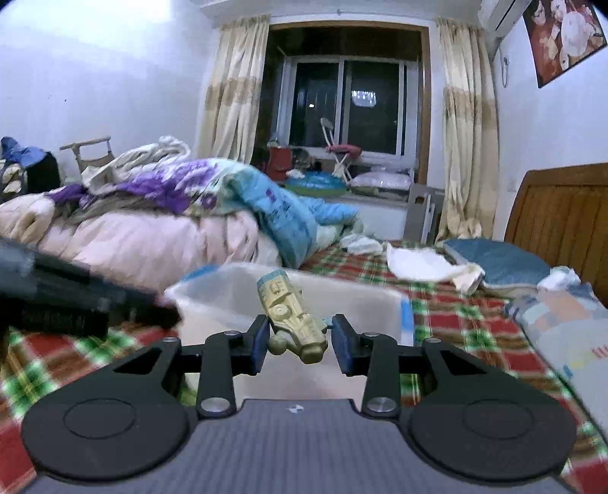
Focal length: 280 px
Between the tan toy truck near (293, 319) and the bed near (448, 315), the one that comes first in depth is the tan toy truck.
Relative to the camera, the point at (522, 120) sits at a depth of 123 centimetres.
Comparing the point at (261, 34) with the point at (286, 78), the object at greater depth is the point at (286, 78).
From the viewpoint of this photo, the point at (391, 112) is 246 centimetres away.
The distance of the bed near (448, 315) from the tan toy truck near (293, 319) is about 62 centimetres.
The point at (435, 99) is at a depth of 177 centimetres.
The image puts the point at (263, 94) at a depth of 239 centimetres.
